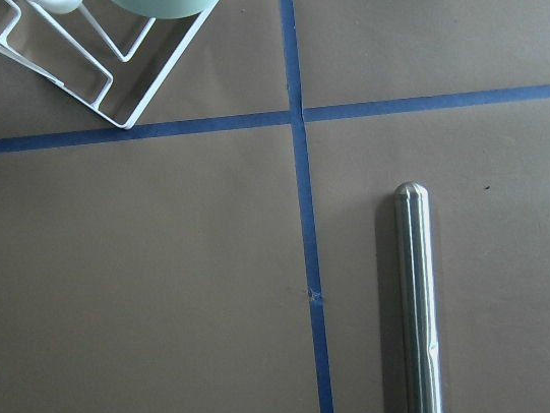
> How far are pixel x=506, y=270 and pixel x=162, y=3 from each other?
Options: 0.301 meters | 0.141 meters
0.301 meters
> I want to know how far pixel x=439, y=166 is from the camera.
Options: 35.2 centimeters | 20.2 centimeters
35.2 centimeters
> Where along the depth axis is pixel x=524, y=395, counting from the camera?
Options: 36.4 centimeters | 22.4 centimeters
36.4 centimeters
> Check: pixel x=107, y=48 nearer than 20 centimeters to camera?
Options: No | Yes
No
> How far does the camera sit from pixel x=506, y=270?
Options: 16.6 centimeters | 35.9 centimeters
35.9 centimeters
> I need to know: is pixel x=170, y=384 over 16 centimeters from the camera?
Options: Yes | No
Yes
